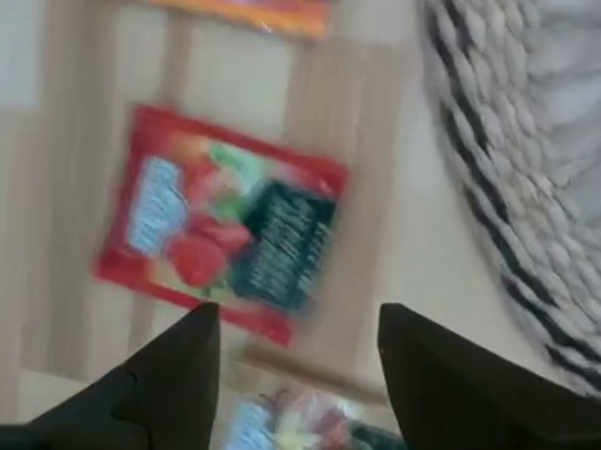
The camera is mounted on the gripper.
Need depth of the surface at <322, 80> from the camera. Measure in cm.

I'd say 15.5 centimeters.

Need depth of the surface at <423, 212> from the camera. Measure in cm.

I'd say 16.0 centimeters.

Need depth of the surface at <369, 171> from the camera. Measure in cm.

I'd say 15.9 centimeters.

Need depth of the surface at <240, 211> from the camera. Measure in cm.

I'd say 16.2 centimeters.

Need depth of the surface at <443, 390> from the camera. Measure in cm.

I'd say 7.9 centimeters.

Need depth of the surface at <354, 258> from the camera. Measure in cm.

I'd say 16.3 centimeters.

